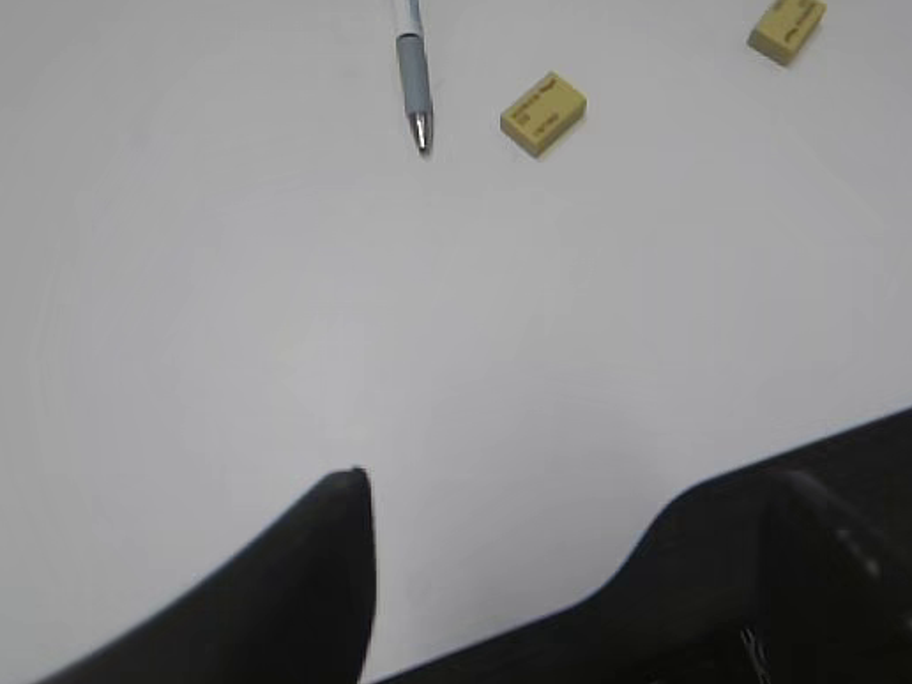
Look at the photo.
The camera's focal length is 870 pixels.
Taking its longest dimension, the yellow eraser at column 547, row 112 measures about 3 cm.
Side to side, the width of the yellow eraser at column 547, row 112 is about 2 cm.
